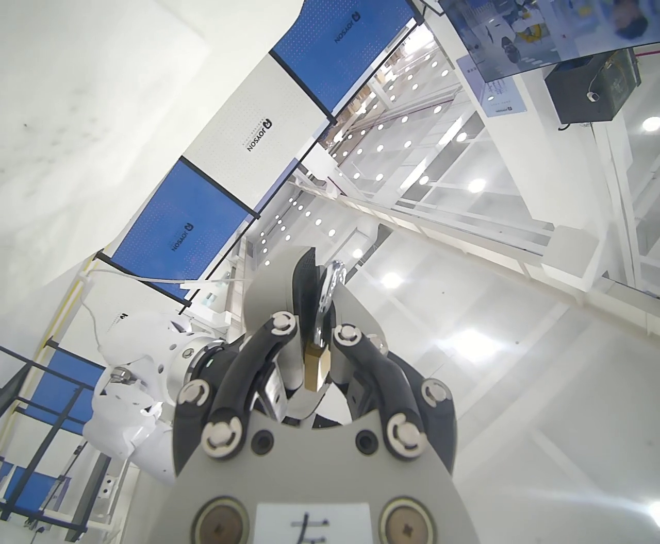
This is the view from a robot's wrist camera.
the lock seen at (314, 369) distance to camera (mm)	122
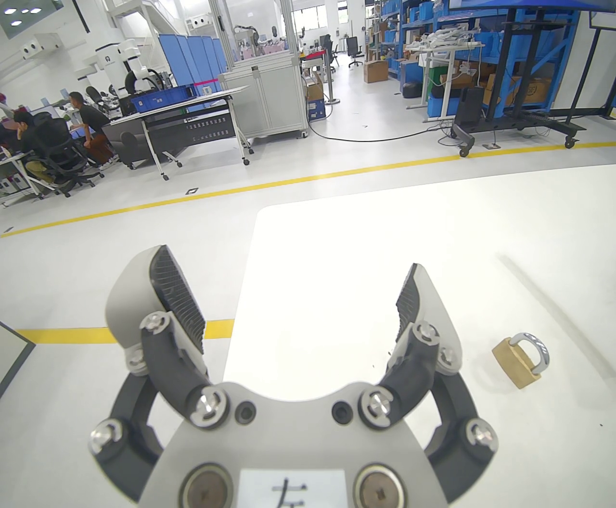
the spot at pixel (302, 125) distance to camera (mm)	2957
